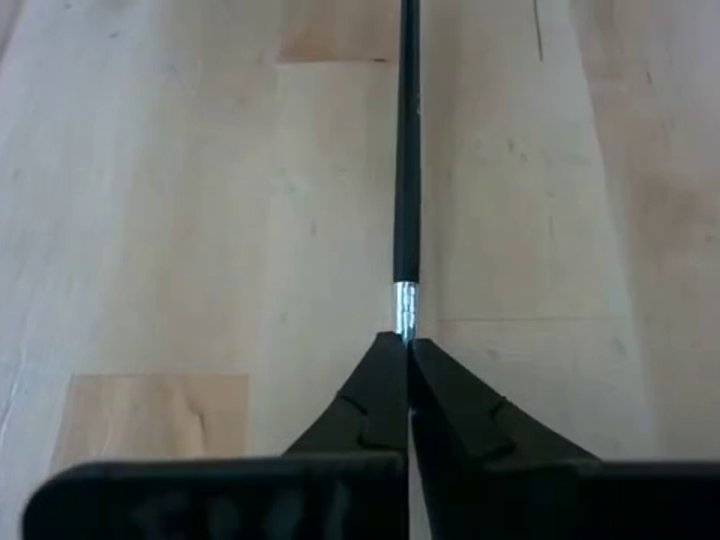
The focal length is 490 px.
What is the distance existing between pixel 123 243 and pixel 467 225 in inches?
2.69

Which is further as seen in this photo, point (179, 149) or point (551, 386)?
point (179, 149)

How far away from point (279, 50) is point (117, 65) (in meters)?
0.038

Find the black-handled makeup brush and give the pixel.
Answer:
(407, 150)

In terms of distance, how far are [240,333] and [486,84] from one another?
2.79 inches

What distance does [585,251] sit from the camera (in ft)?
0.291

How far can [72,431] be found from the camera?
89mm

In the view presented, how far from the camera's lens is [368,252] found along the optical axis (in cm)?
9.3

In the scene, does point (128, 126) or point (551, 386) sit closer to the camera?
point (551, 386)

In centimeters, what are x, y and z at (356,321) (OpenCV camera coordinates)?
(-0.1, 1.0, 8.9)

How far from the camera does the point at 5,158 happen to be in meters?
0.107

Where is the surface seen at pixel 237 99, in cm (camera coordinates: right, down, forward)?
(-2.6, -3.7, 10.6)

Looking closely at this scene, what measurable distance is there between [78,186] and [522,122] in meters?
0.093

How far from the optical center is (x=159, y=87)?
0.109 meters

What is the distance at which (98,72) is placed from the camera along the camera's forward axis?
11.2 cm

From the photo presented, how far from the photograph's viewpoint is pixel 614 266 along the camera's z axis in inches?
3.43

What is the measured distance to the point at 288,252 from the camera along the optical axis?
0.309 feet
